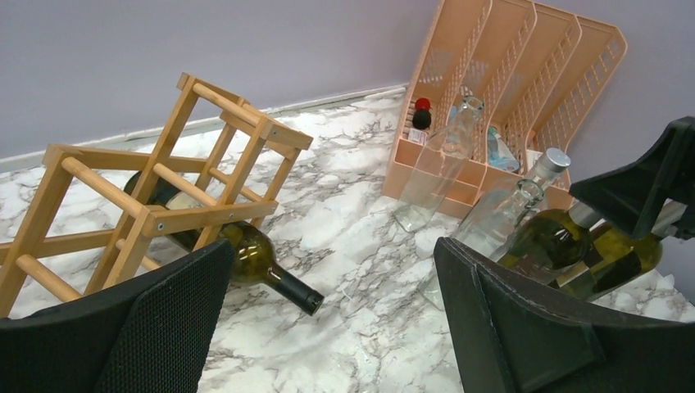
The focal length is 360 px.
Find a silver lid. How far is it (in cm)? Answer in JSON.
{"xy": [553, 160], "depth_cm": 43.6}
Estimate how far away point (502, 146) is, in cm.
75.7
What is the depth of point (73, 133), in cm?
59.6
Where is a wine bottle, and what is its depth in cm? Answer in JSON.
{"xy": [551, 241], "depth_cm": 41.8}
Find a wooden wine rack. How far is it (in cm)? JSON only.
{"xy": [70, 161], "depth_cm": 31.2}
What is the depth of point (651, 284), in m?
0.649
